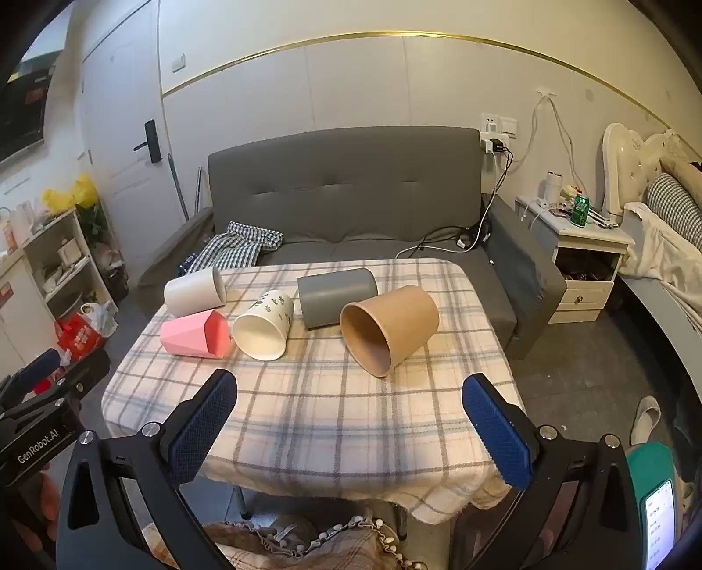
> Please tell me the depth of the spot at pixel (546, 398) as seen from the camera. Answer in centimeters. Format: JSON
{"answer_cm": 70.5}
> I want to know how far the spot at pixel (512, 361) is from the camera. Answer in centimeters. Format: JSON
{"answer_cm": 85.6}
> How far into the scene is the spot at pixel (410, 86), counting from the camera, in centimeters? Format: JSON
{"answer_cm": 81.8}
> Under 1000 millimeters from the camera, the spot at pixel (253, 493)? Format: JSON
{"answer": true}
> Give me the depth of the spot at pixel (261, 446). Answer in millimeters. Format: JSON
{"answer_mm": 238}
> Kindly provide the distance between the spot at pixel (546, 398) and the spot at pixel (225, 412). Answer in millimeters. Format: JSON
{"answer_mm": 1001}
